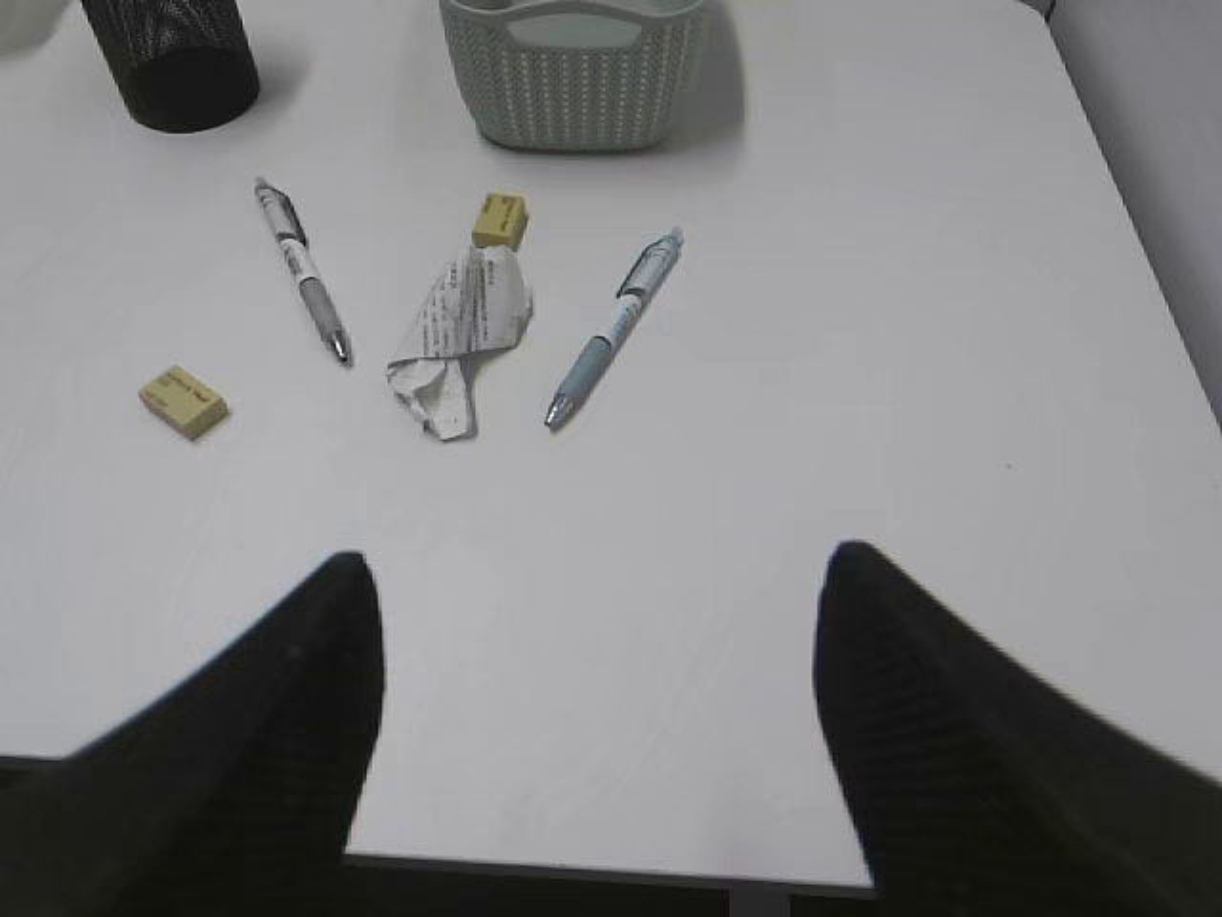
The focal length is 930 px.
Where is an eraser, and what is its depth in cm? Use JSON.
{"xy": [176, 396], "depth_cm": 40.9}
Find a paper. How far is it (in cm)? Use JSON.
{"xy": [478, 306], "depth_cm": 43.0}
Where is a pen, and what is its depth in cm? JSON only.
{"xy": [655, 262], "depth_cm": 47.4}
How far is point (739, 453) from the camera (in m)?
0.410
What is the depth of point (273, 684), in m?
0.086
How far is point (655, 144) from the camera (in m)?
0.545
